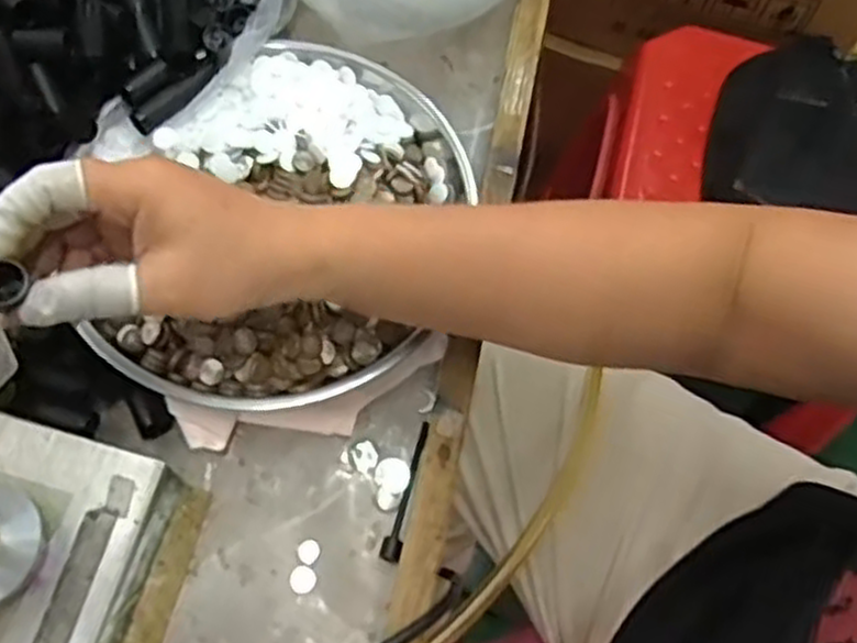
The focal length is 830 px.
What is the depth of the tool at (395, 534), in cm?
42.0
